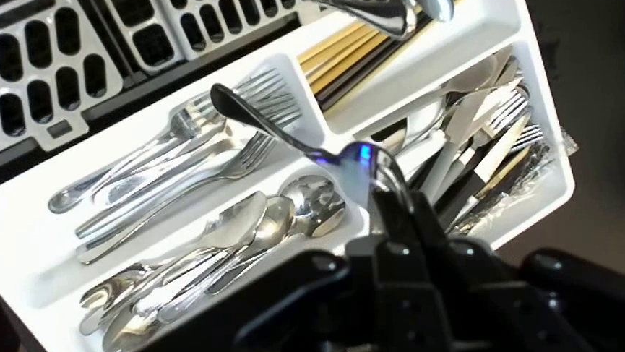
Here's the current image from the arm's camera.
| the point at x=45, y=136 camera depth | 29 cm |
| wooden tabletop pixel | Not visible |
| direct distance the point at x=106, y=83–the point at x=615, y=170 | 60 cm |
